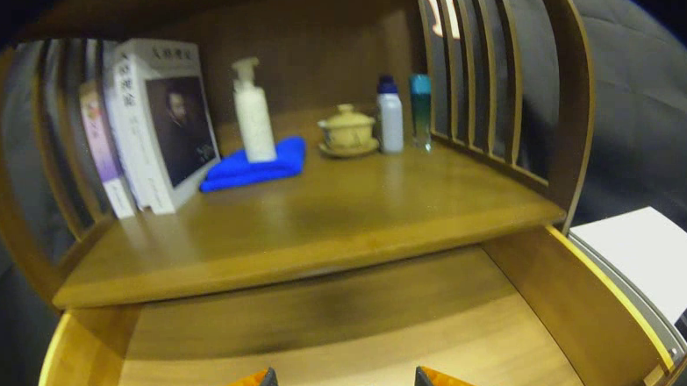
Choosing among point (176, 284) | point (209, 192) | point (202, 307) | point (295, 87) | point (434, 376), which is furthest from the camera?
point (295, 87)

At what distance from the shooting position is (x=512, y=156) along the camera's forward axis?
0.313 m

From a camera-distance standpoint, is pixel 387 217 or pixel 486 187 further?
pixel 486 187

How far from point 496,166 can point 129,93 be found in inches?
18.21

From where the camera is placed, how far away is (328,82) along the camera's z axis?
47.6 cm

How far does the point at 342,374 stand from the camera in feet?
0.678

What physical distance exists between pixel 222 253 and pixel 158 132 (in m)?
0.203

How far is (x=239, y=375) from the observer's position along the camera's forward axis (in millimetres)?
206

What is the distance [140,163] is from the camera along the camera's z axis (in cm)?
28.1

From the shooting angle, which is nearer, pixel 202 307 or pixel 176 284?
pixel 176 284

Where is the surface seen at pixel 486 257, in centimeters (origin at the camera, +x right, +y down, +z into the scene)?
(19.4, 9.1, 34.4)

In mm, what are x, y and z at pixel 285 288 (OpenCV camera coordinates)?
(-70, 128, 321)

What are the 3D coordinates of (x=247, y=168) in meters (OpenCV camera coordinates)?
(-0.123, -0.040, 0.362)

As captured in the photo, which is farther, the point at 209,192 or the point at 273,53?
the point at 273,53

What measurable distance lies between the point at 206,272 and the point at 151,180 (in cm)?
18.6

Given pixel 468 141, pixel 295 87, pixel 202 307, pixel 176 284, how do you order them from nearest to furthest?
pixel 176 284, pixel 202 307, pixel 468 141, pixel 295 87

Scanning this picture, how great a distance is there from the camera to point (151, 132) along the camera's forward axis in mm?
272

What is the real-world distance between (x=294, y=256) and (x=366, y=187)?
142mm

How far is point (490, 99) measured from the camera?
1.068 feet

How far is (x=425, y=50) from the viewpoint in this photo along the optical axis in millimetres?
448

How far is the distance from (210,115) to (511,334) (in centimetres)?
56.4

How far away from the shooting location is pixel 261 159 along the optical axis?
40.2 centimetres

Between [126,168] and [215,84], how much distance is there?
22.6cm
